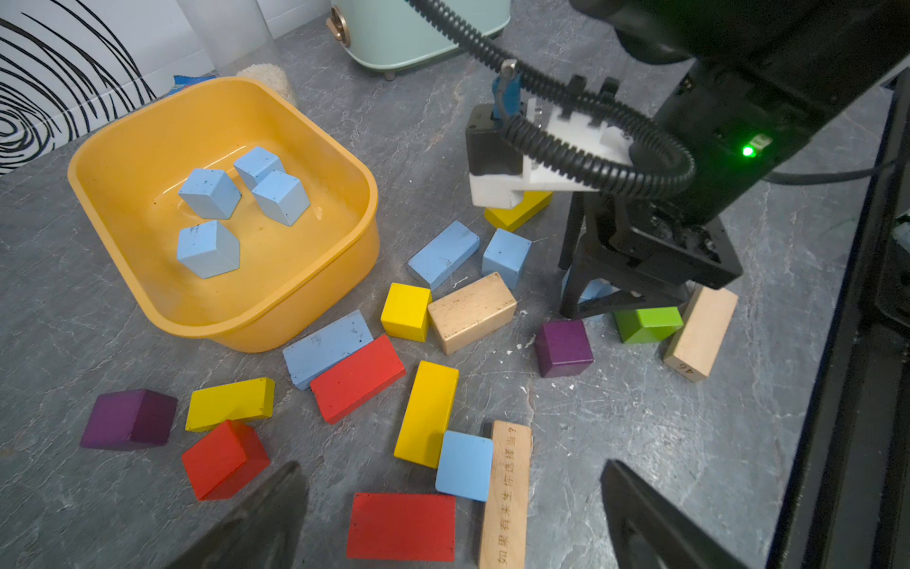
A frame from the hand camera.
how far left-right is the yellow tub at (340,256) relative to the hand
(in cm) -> That's 7.7 cm left.
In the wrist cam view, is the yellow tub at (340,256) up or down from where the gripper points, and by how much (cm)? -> That's 0.7 cm up, gripper frame.
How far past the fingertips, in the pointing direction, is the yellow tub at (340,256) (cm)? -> I'd say 14.1 cm.
